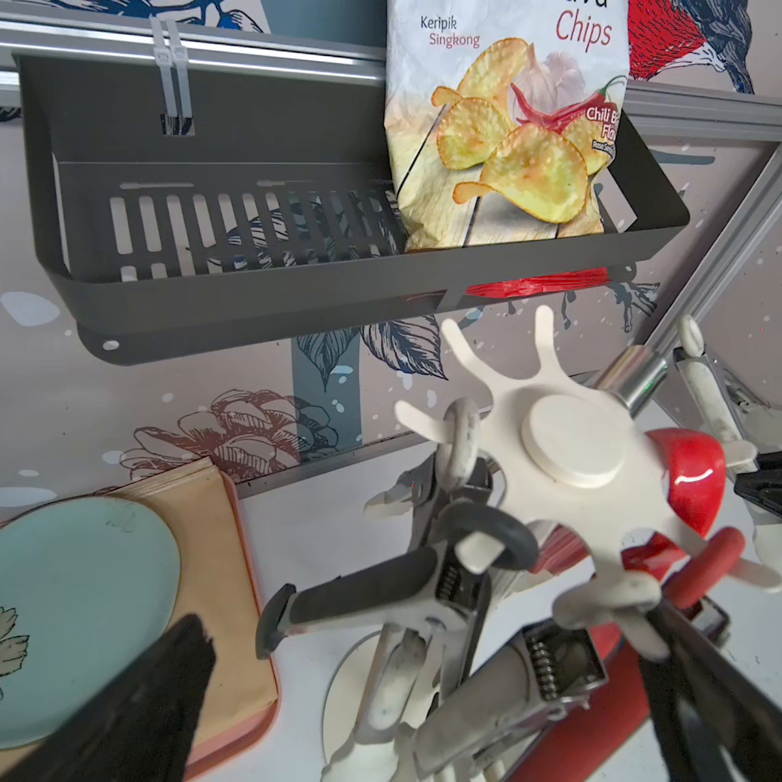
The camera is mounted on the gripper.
Input: Is the target, the tray at (187, 188), left or right of where the fingers are?
Output: Hmm, left.
Input: Please report the distance between the lens and the tray at (187, 188). Round it.
Output: Estimated at 26 centimeters.
